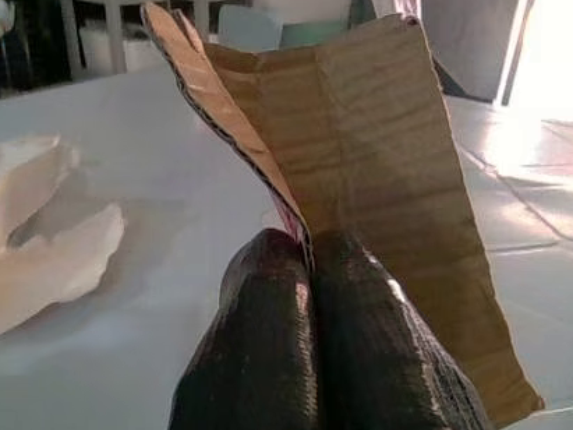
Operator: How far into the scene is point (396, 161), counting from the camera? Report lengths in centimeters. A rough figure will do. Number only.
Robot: 14
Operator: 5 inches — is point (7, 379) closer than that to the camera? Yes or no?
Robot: no
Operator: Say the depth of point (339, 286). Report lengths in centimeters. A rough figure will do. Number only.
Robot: 7
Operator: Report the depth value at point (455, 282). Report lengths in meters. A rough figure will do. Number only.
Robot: 0.14
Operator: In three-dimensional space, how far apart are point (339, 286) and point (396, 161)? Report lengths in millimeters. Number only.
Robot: 73
